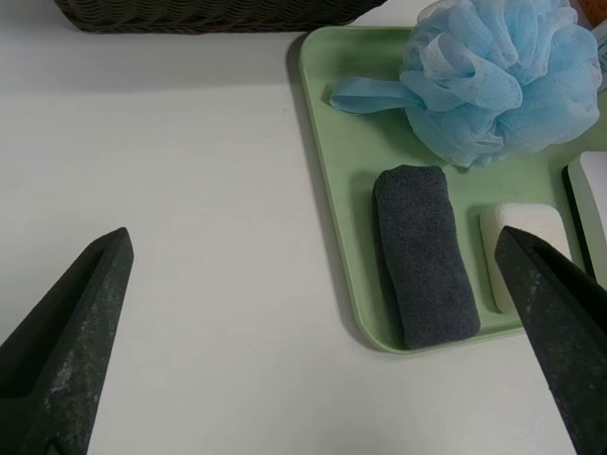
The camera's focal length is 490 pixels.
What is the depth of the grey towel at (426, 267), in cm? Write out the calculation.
Real size: about 12.6 cm
Edges: (402, 165), (444, 342)
Size in pixels = sqrt((444 - 402)^2 + (342 - 165)^2) = 182 px
Depth = focal length * real size / size in pixels = 490 * 12.6 / 182 = 33.9 cm
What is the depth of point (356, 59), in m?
0.409
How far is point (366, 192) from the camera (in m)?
0.377
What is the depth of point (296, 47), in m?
0.401
